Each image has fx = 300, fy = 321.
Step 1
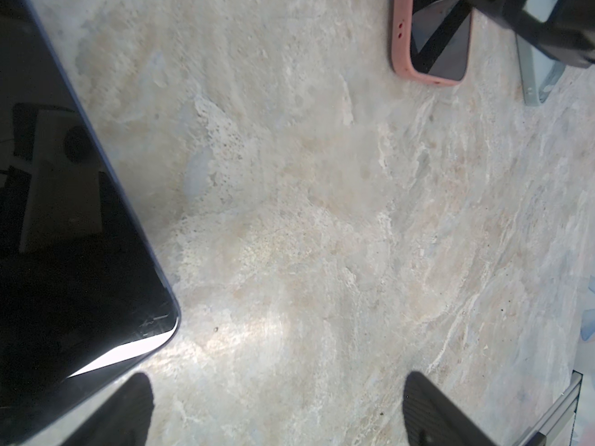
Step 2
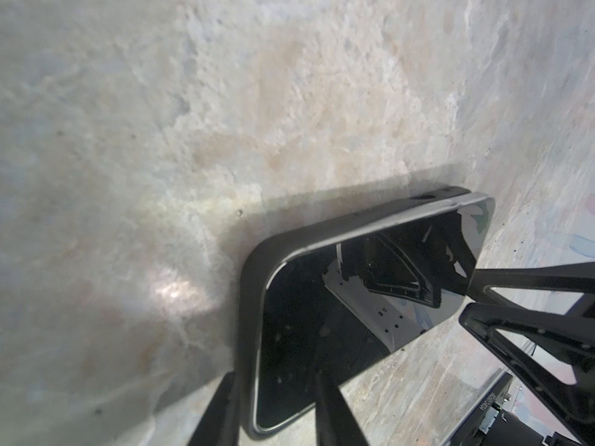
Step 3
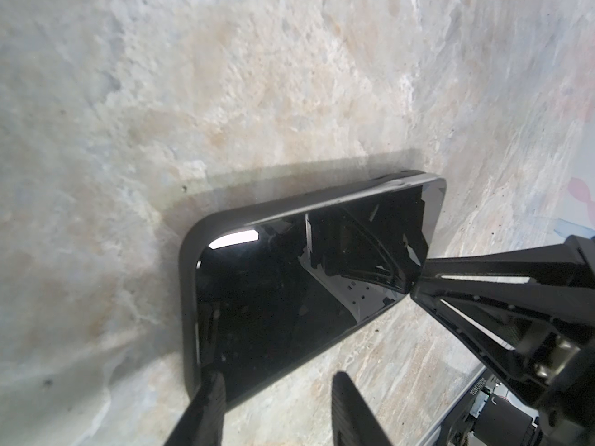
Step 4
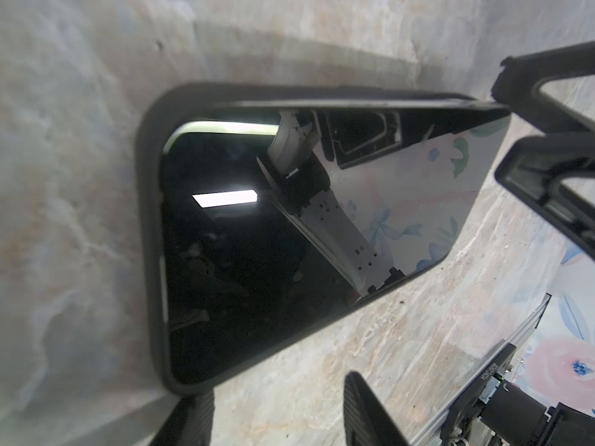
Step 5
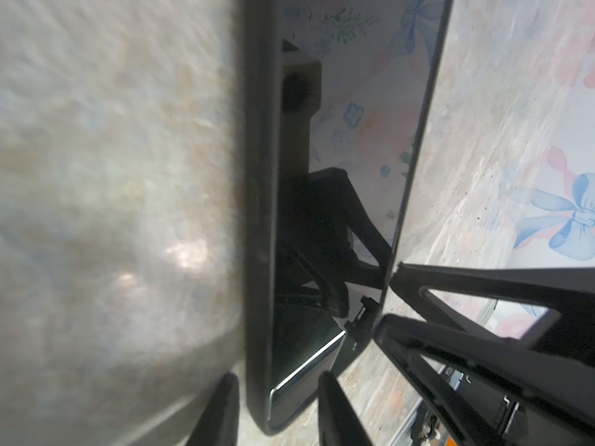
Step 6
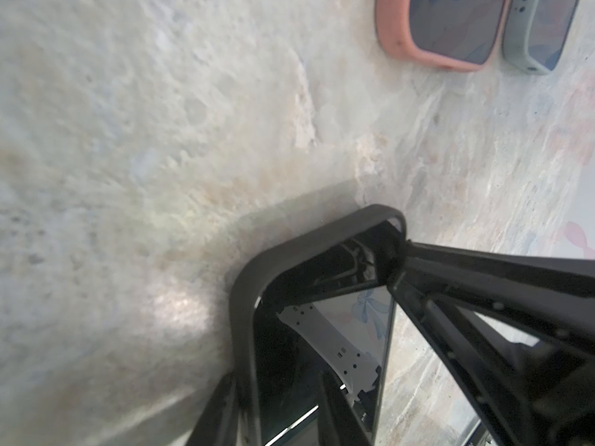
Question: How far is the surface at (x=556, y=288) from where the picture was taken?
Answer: 106mm

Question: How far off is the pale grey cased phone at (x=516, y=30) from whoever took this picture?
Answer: 155mm

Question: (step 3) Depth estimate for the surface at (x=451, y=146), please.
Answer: 203mm

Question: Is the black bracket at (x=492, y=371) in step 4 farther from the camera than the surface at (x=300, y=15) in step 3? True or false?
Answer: true

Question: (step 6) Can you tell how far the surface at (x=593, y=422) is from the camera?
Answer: 94mm

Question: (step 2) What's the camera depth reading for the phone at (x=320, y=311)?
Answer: 105mm

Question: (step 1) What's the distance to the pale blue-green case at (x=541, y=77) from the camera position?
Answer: 282mm

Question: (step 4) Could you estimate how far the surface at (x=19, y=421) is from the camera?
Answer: 62mm

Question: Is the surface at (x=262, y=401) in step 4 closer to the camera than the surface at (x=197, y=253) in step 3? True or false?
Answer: false

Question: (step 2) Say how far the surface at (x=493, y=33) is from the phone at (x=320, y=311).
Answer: 155mm

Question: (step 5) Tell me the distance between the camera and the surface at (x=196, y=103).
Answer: 58mm

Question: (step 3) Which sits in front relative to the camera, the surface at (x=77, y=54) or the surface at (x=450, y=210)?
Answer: the surface at (x=77, y=54)

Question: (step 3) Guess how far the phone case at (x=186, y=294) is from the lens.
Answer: 88mm

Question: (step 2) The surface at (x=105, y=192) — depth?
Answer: 63mm

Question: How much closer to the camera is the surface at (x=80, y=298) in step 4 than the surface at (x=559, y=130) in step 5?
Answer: 494mm

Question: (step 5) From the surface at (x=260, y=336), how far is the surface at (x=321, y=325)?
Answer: 32mm

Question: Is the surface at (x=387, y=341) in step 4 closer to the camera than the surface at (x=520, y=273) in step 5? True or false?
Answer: false

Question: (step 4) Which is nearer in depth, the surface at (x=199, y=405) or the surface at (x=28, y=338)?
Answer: the surface at (x=28, y=338)

